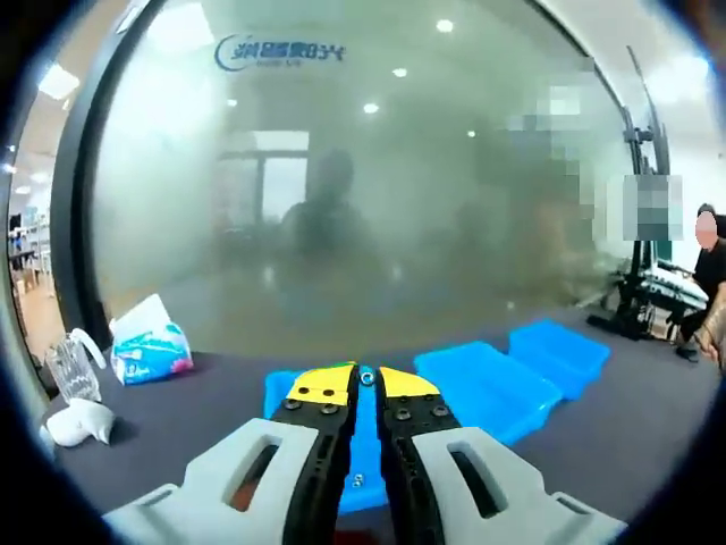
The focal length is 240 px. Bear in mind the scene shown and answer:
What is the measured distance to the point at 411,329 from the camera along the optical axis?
0.433 metres

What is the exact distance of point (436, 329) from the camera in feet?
1.479

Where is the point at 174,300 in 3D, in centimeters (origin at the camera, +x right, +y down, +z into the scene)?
(-32.9, 6.0, 30.0)

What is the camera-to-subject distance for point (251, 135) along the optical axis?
0.964ft

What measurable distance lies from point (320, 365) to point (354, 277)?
0.150 metres

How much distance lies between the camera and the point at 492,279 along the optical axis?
471 mm

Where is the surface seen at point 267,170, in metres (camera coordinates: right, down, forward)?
(-0.153, -0.138, 0.313)

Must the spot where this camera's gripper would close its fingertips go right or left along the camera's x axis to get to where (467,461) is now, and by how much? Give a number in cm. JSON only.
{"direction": "right", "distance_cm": 2.8}

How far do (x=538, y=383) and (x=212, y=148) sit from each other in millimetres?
548

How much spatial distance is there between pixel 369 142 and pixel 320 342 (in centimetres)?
33.7

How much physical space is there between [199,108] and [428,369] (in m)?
0.518

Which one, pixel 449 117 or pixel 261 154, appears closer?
pixel 261 154

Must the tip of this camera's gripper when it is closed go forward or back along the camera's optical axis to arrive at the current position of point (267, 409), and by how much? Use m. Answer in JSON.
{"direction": "forward", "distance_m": 0.053}

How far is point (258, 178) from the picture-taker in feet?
1.022

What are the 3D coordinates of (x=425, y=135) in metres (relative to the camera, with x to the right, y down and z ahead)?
(0.096, -0.225, 0.372)

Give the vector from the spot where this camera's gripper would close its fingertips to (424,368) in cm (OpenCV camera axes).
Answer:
(6.8, 7.5, 14.4)

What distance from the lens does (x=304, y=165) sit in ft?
1.076

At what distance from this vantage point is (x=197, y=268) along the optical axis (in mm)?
306

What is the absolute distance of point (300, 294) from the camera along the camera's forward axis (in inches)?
14.28

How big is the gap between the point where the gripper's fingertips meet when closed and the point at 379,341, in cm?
30.7

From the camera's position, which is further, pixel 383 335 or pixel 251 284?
pixel 383 335

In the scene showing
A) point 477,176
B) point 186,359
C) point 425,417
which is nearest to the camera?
point 425,417

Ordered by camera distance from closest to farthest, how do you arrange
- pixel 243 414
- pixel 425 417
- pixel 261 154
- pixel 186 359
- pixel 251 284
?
pixel 425 417, pixel 243 414, pixel 186 359, pixel 261 154, pixel 251 284

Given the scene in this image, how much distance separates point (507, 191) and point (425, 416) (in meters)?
0.515

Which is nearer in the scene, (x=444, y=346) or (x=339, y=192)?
(x=339, y=192)

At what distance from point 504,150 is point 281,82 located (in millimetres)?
458

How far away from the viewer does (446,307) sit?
0.447m
